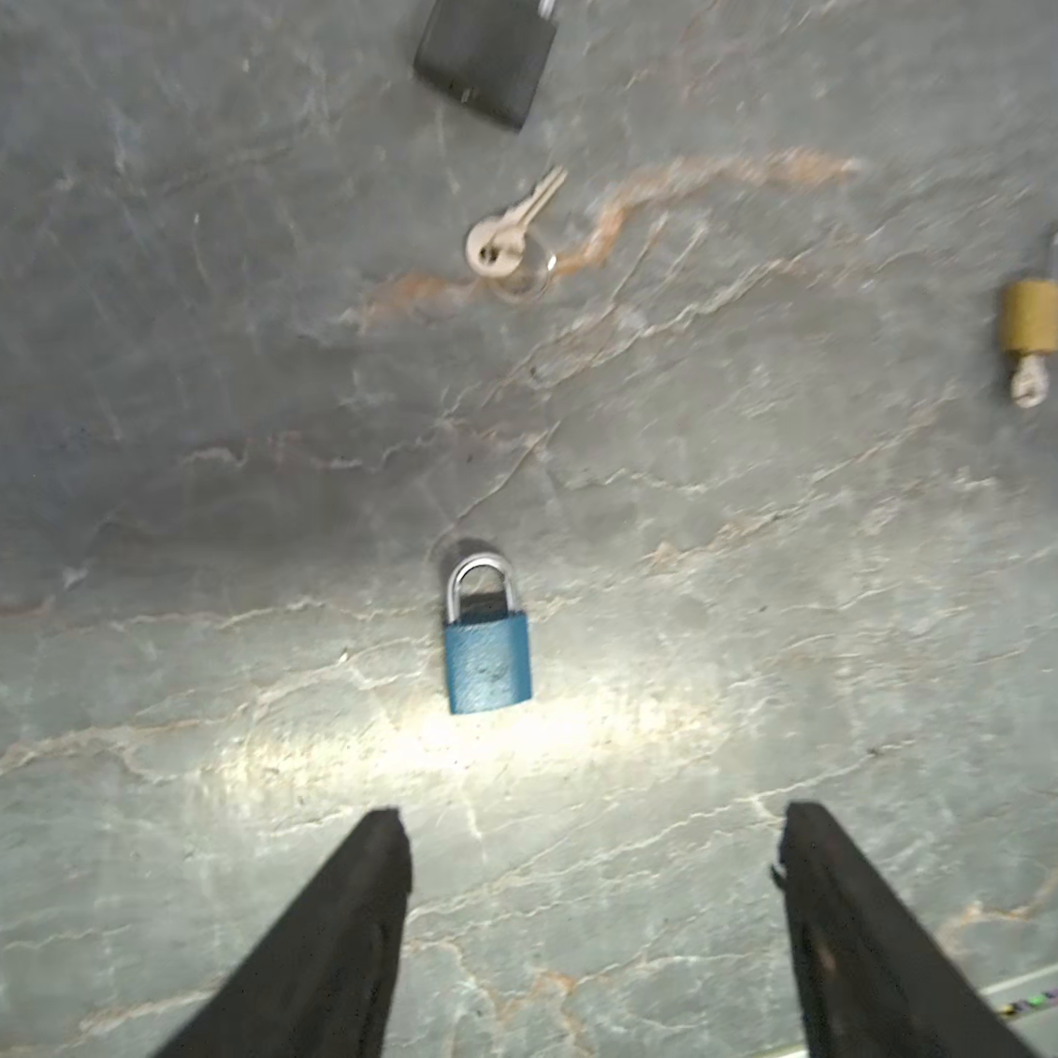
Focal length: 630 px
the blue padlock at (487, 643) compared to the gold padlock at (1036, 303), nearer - the blue padlock
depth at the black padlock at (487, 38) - 17 cm
